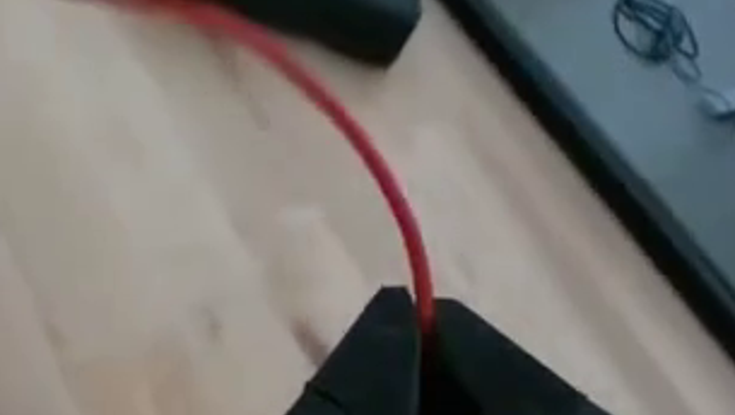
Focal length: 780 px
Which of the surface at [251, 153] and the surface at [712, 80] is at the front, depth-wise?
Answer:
surface at [251, 153]
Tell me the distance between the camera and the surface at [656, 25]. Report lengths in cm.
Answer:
258.2
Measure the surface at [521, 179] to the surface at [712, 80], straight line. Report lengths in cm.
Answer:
232.3
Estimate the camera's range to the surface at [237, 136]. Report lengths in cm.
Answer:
36.4
